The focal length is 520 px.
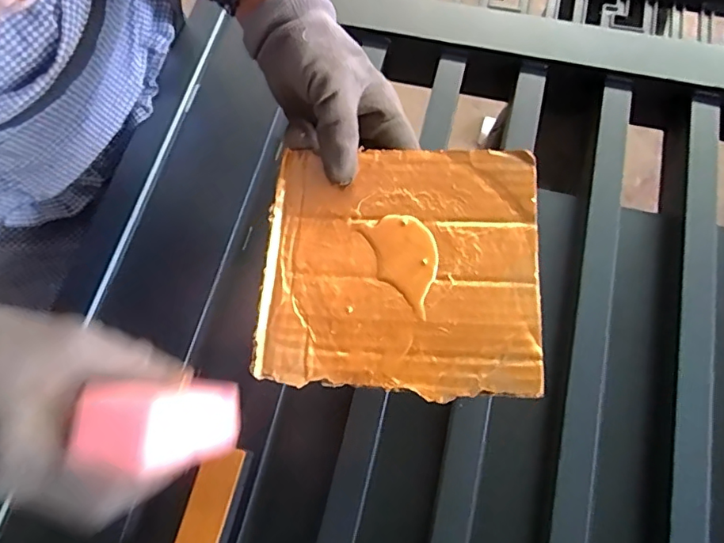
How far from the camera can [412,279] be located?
311mm

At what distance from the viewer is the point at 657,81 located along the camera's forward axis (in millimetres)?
507

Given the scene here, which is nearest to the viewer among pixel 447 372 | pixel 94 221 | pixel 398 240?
pixel 447 372

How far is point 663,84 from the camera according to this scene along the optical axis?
505 millimetres

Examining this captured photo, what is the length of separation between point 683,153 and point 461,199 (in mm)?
289

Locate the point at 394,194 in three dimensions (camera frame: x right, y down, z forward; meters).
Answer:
(0.020, -0.048, 0.329)

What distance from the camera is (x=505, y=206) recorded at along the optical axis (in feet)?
1.049

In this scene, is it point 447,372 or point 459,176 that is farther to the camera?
point 459,176

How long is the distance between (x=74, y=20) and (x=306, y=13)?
0.154 m

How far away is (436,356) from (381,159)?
130 millimetres

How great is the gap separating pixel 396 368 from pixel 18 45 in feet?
1.010

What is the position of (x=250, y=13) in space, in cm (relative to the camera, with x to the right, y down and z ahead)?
(-7.4, -17.1, 34.8)

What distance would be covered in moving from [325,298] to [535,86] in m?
0.328

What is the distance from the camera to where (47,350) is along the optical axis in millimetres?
259

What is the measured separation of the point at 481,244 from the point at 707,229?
0.853ft

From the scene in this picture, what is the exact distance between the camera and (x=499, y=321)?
29.7 centimetres

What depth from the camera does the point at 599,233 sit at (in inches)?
17.57

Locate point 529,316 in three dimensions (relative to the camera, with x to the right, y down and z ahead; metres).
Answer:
(0.095, 0.025, 0.296)

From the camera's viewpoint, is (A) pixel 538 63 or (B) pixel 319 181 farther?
(A) pixel 538 63

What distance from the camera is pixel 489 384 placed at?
0.285 m

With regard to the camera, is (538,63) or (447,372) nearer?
(447,372)

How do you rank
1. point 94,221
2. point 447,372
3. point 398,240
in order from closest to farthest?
point 447,372, point 398,240, point 94,221

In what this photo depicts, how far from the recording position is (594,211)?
0.452 m
